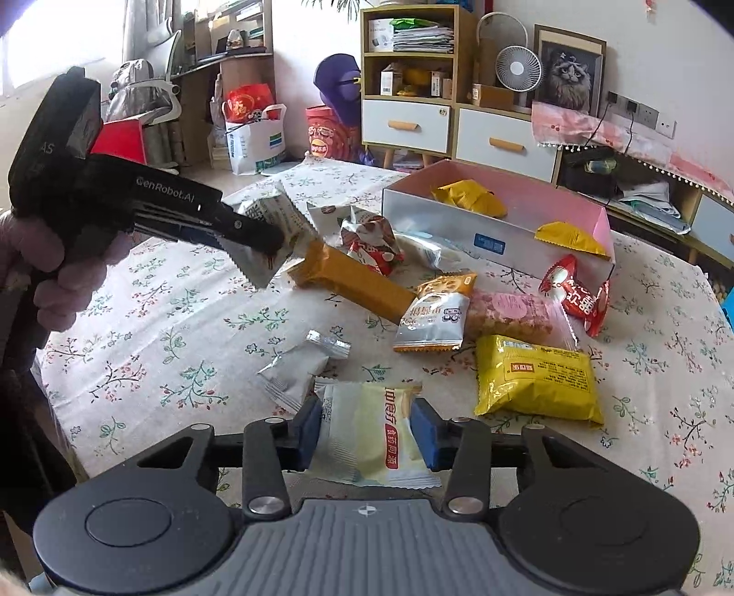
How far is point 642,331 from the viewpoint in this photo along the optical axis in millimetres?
249

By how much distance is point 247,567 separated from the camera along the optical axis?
1.53 inches

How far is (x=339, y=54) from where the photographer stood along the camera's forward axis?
1122mm

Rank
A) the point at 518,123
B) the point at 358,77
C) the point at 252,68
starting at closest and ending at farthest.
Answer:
the point at 518,123, the point at 358,77, the point at 252,68

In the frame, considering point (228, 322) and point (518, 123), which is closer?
point (228, 322)

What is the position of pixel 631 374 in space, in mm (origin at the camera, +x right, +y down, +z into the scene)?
(211, 40, 211)

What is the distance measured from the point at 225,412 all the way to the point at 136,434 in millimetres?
66

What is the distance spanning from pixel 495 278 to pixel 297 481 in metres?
0.242

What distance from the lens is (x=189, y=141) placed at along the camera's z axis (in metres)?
1.876

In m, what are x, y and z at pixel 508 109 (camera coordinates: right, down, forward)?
(0.486, -0.748, 0.943)

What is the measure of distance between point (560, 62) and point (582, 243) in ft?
3.957

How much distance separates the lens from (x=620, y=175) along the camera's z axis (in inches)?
33.05

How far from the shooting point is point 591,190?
0.898m

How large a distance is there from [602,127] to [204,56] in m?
2.529

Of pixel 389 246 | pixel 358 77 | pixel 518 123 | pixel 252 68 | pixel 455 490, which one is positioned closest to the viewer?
pixel 455 490

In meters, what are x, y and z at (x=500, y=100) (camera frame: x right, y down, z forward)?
(0.455, -0.773, 0.925)

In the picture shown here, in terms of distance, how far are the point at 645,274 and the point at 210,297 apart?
0.508 metres

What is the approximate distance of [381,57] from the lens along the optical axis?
1.054 metres

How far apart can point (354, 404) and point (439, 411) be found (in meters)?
0.084

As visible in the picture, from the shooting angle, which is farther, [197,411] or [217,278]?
[217,278]

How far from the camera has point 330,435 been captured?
0.121 meters

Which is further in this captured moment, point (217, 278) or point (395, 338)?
point (217, 278)

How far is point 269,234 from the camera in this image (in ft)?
0.626
